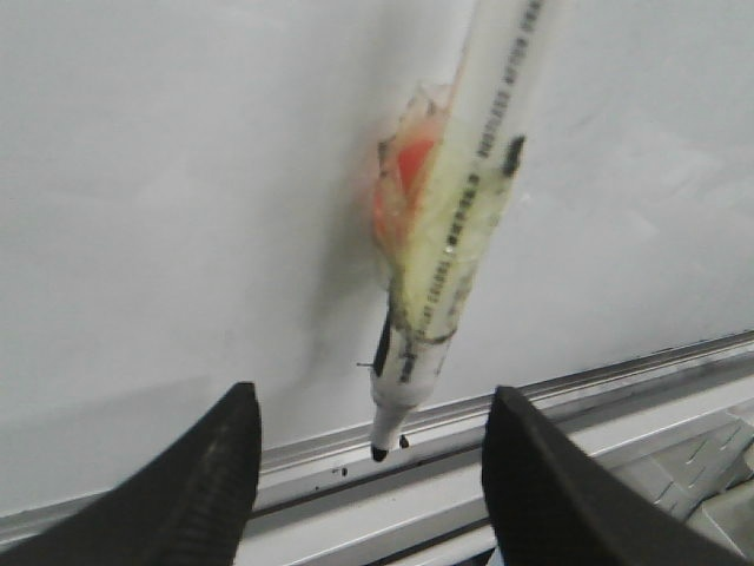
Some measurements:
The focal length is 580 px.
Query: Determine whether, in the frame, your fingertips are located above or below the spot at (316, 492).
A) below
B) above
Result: B) above
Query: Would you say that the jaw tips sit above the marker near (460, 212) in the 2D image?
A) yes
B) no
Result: B) no
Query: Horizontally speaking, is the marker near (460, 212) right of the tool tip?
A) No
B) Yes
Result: B) Yes
